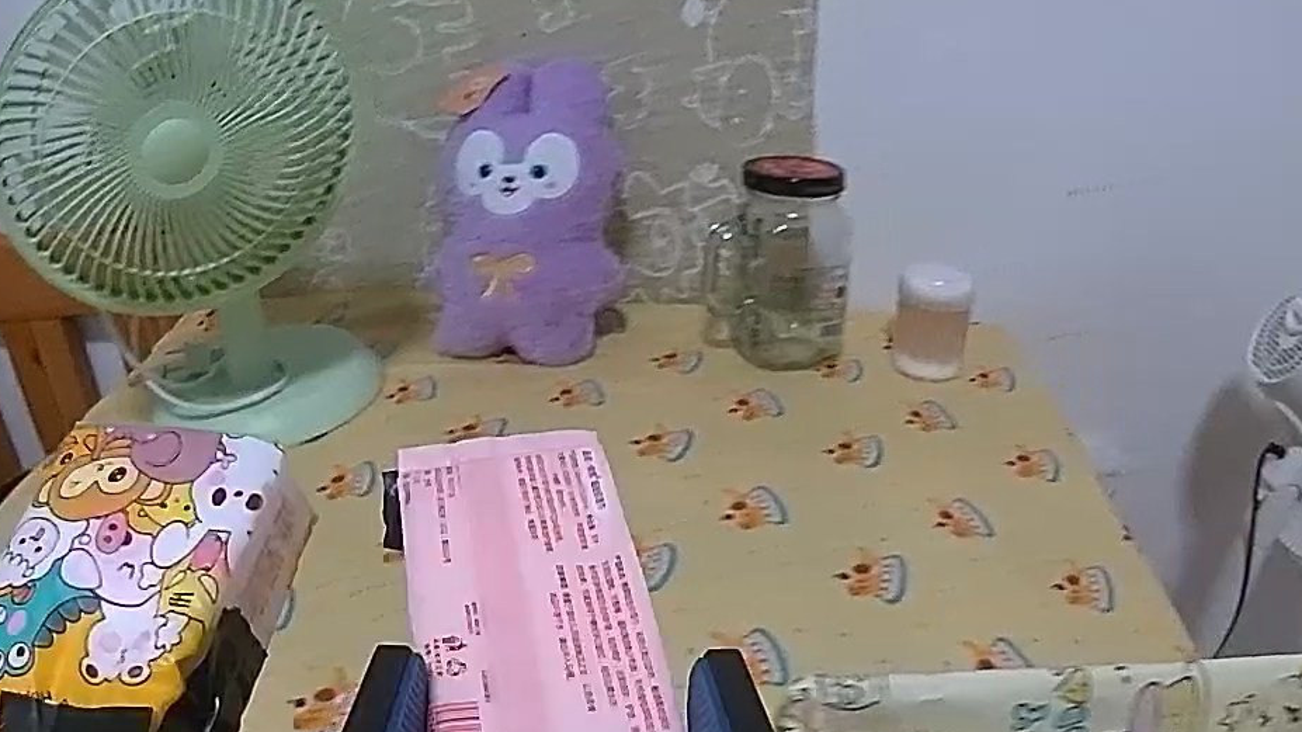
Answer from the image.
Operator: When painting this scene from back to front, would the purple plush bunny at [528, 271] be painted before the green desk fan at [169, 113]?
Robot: Yes
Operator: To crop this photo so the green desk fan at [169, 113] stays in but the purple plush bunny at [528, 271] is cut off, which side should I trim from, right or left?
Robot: Right
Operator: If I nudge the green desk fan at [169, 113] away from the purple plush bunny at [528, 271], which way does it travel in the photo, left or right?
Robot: Left
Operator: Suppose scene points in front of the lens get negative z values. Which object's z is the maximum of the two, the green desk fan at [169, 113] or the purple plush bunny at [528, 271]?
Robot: The green desk fan
